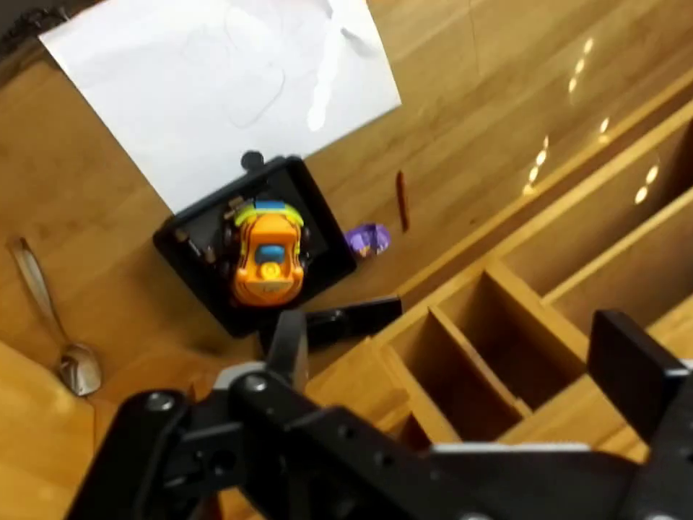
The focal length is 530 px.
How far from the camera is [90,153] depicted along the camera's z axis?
504 millimetres

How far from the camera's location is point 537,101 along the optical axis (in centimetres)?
67.0

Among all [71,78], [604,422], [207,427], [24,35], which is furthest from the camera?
[24,35]

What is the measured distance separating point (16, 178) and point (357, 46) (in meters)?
0.352

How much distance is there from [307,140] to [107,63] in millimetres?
204

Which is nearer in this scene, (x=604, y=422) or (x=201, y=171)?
(x=604, y=422)

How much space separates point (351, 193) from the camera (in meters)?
0.637

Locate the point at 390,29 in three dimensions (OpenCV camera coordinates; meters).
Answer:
(0.045, -0.240, 0.551)

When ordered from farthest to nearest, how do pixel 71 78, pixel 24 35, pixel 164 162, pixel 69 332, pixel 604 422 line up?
pixel 24 35
pixel 69 332
pixel 164 162
pixel 71 78
pixel 604 422

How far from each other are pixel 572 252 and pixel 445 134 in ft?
0.666

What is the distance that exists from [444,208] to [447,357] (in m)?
0.214

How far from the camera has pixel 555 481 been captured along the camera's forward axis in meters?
0.088

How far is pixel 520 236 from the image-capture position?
55.8 centimetres

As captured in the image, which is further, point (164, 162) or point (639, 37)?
point (639, 37)

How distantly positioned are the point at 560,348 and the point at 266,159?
351 mm

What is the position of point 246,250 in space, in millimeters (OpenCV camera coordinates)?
(-105, -9, 559)

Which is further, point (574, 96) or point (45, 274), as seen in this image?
point (574, 96)

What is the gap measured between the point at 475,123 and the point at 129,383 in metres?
0.526

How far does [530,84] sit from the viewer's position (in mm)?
652

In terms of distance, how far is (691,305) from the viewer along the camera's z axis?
1.188 feet

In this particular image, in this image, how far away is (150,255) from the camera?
0.580 metres

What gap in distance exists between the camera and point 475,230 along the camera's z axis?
745 millimetres

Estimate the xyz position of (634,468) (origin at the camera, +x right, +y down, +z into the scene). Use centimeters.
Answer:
(4.9, 3.5, 8.9)
